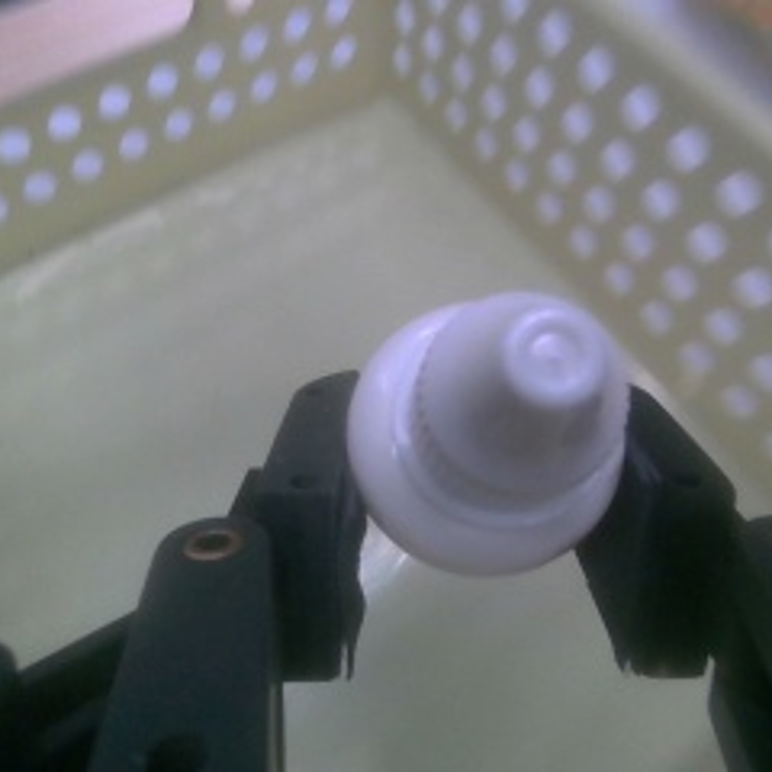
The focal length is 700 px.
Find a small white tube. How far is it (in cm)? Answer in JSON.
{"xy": [490, 432], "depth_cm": 6.8}
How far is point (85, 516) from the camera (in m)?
0.18
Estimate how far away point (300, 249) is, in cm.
22.1
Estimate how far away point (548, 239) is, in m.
0.21
